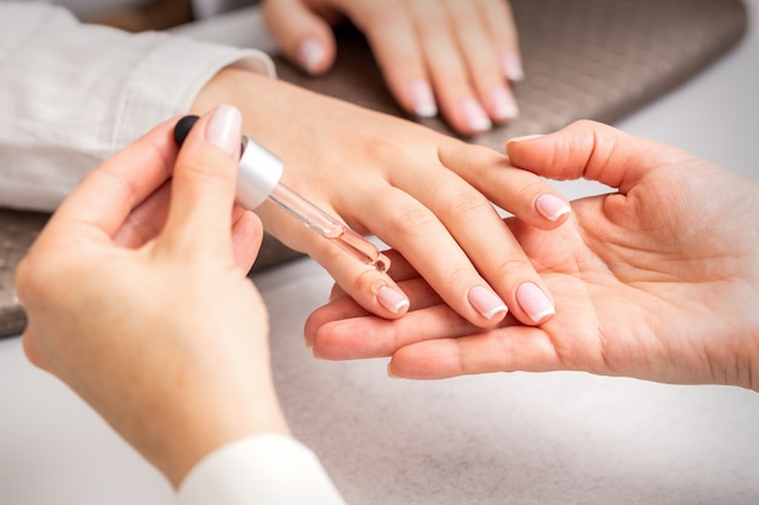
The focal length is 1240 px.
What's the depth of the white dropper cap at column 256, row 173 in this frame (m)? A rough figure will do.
0.34
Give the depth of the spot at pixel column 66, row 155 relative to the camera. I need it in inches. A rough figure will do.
17
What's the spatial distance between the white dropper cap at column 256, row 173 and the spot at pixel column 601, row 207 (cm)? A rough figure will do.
13
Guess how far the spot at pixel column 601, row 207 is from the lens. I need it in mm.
406
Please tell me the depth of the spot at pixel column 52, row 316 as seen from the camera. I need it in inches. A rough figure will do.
12
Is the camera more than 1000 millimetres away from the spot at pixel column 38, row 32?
nope
